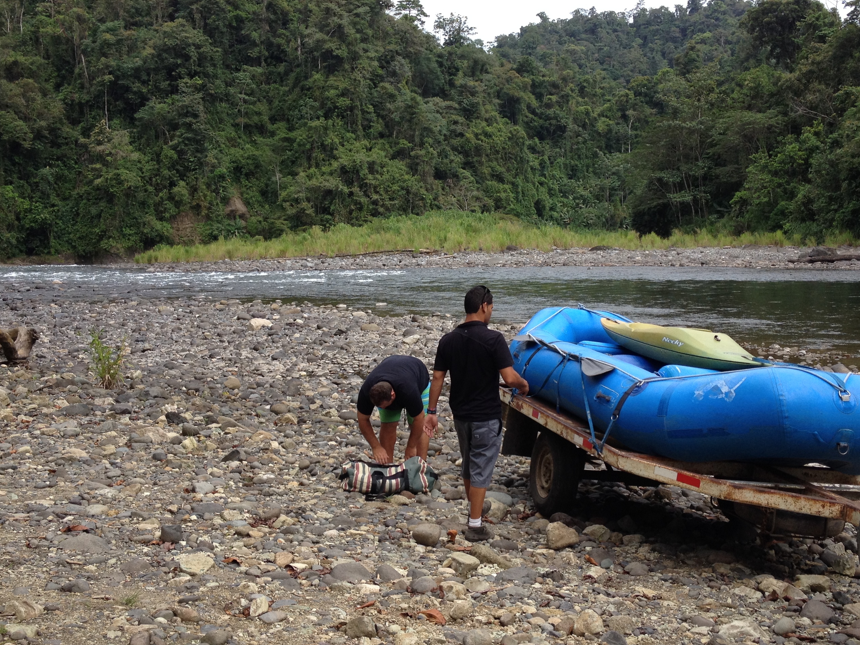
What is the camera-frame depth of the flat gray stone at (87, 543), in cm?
436.7
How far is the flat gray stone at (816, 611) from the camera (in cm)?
410.5
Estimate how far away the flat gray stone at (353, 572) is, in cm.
426.2
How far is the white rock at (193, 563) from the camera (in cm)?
422.7
